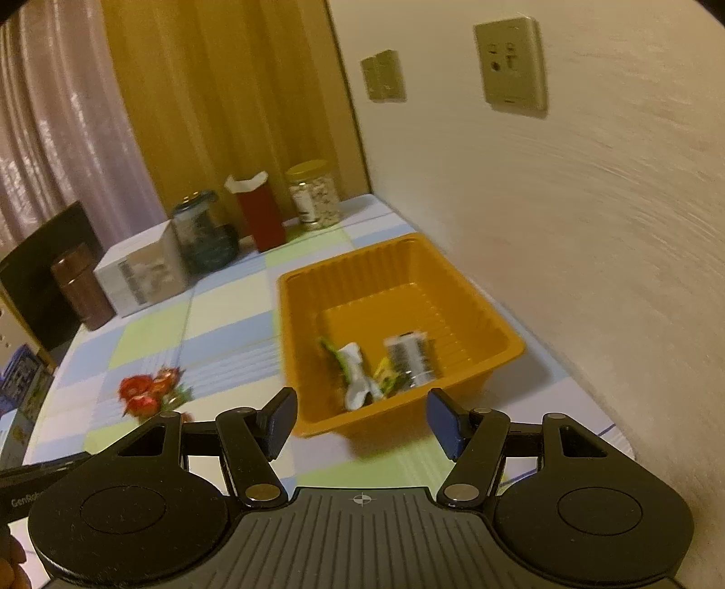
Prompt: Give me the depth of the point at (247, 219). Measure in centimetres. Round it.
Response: about 66 centimetres

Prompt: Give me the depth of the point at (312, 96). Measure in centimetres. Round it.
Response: about 67 centimetres

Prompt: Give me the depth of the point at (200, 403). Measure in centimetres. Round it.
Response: about 40 centimetres

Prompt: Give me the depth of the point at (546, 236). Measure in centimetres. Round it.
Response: about 29 centimetres

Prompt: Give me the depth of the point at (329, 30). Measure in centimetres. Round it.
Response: about 58 centimetres

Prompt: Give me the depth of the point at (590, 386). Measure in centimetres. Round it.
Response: about 28 centimetres

